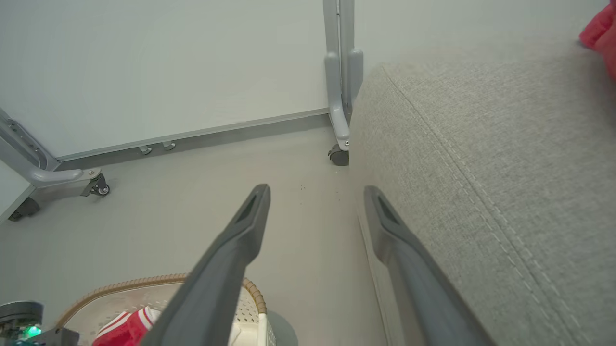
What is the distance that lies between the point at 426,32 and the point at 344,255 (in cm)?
59.9

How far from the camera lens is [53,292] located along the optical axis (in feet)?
1.63

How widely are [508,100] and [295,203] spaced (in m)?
0.46

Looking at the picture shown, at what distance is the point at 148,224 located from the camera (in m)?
0.59

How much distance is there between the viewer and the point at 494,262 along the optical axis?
0.12 meters

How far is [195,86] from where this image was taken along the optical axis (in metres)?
0.65

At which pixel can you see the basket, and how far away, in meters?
[145,281], 0.317 meters

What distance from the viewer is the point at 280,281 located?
0.45 metres

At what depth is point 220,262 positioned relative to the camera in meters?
0.07

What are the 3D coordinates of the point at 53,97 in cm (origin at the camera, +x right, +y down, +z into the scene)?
(-71.0, -21.1, 62.3)

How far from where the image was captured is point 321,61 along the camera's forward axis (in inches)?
25.20

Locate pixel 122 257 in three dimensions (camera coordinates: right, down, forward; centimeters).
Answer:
(-43.0, 19.7, 53.6)

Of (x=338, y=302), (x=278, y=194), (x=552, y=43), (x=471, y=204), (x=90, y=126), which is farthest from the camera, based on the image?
(x=90, y=126)

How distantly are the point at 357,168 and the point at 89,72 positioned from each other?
742mm

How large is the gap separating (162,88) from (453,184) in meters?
0.74

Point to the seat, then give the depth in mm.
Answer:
(481,168), 149 mm

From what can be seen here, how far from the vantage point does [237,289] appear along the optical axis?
0.241ft

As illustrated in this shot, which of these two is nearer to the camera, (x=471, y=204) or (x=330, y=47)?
(x=471, y=204)

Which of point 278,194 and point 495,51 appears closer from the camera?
point 495,51
